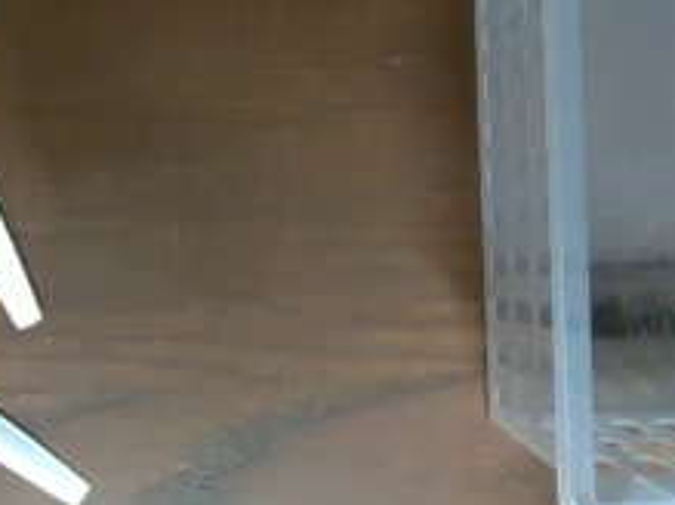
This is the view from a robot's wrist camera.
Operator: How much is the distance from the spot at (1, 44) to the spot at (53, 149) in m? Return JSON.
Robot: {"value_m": 0.036}
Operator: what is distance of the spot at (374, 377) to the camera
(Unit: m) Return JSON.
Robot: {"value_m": 0.315}
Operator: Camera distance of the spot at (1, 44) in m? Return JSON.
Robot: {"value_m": 0.294}
